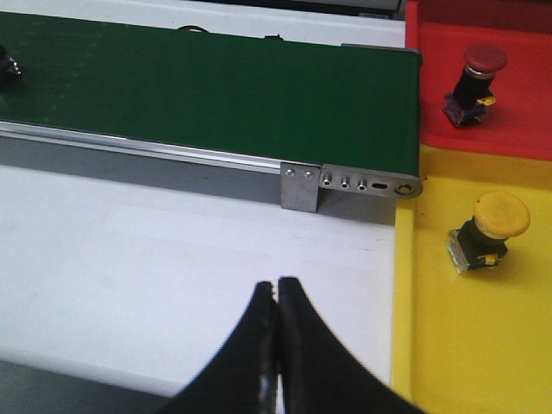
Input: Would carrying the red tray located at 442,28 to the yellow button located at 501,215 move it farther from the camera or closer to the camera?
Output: Closer
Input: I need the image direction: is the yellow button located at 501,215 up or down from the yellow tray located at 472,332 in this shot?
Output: Up
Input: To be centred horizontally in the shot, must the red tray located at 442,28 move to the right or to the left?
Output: Left
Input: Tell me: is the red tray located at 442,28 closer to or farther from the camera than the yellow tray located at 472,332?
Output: Farther
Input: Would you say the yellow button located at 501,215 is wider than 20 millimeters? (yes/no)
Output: Yes
